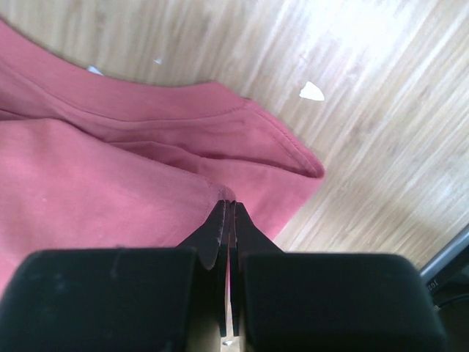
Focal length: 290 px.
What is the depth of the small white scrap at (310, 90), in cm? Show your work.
Real size ≈ 1.3 cm
Opposite edges: (302, 88), (322, 93)
Apparent size = √((322 − 302)² + (93 − 88)²) = 21 px
Depth = focal length × real size / apparent size = 290 × 1.3 / 21 = 18.0 cm
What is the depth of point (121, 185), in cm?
19.7
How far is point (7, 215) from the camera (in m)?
0.21
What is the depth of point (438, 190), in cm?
19.5
